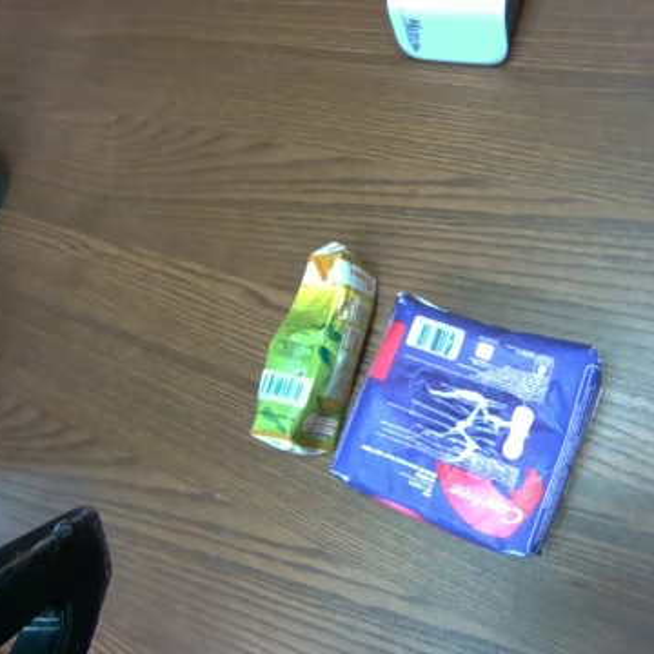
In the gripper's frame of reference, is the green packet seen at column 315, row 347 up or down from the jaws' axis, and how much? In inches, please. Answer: The TCP, moving up or down in the end effector's frame to center on the green packet seen at column 315, row 347, needs to go 4.0 in down.
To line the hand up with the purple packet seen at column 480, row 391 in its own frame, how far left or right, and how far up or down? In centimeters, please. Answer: To line the gripper up with the purple packet seen at column 480, row 391 in its own frame, it should move 5.0 cm right and 10.1 cm down.
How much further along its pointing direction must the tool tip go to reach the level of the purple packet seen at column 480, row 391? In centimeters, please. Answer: Along where the gripper points, the separation between its tips and the purple packet seen at column 480, row 391 is 21.5 cm.
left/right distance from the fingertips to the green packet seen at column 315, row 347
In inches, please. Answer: With respect to the gripper tips, the lateral displacement of the green packet seen at column 315, row 347 is 1.9 in left.
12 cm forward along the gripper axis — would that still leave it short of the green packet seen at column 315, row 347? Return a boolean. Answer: true
